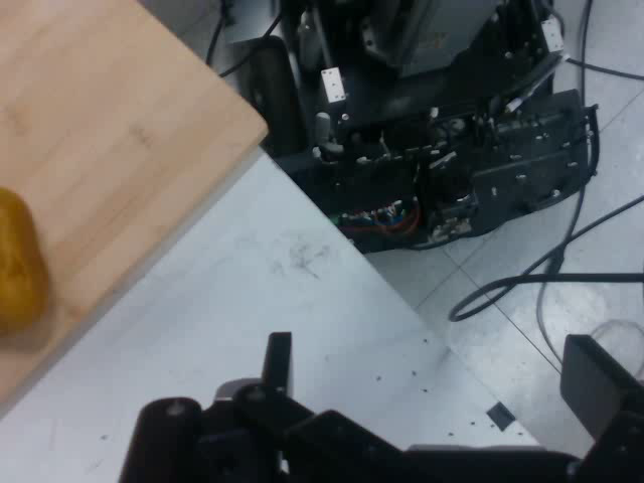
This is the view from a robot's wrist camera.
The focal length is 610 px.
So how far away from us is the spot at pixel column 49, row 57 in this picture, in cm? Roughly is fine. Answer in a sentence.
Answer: The camera sees the spot at pixel column 49, row 57 at a depth of 41 centimetres.
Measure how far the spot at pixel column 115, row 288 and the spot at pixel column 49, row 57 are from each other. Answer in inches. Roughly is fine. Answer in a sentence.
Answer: The direct distance between the spot at pixel column 115, row 288 and the spot at pixel column 49, row 57 works out to 6 inches.
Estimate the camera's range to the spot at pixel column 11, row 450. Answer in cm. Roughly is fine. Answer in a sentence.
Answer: Seen from the camera, the spot at pixel column 11, row 450 lies at a depth of 40 centimetres.
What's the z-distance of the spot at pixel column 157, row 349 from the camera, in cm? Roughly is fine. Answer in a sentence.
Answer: The camera is separated from the spot at pixel column 157, row 349 by 41 centimetres.
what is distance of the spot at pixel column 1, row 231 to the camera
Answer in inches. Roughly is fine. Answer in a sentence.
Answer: Along the camera's viewing axis, the spot at pixel column 1, row 231 is 14 inches out.
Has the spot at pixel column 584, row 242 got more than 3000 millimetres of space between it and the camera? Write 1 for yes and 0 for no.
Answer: 0
